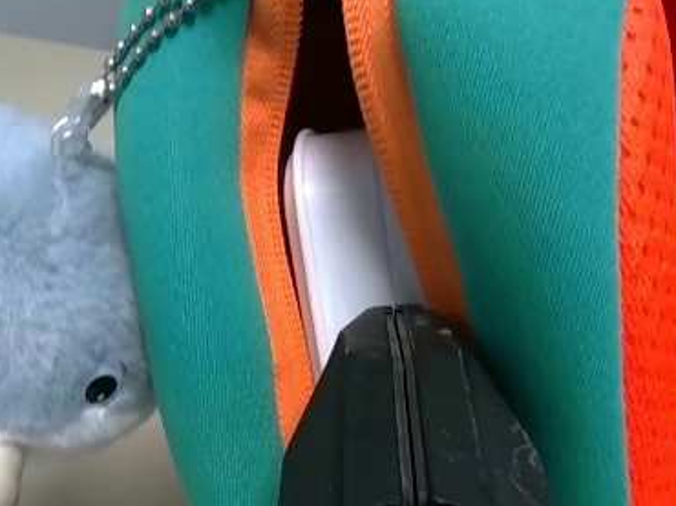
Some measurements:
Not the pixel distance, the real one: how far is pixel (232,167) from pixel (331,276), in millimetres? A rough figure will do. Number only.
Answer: 25
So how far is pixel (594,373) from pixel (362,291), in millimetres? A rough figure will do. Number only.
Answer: 40
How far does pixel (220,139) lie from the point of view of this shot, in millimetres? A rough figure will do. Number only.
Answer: 122
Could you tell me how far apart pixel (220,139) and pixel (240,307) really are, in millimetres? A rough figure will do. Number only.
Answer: 28
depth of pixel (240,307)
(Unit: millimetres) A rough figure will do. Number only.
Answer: 119
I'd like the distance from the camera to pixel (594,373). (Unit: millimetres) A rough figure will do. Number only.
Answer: 104
